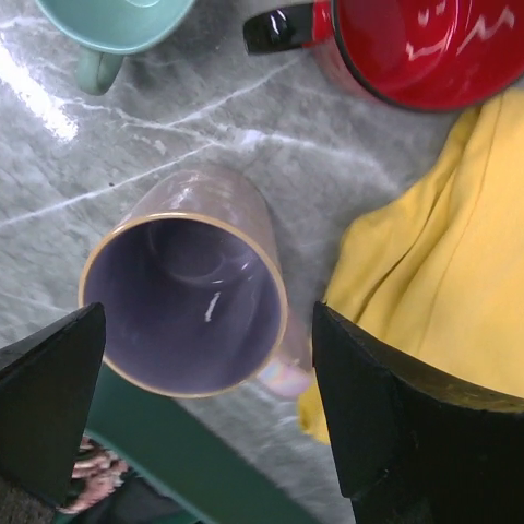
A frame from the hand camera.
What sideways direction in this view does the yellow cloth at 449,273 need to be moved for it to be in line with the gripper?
Left

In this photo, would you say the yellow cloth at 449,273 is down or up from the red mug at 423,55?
Down

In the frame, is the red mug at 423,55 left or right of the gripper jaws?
Right

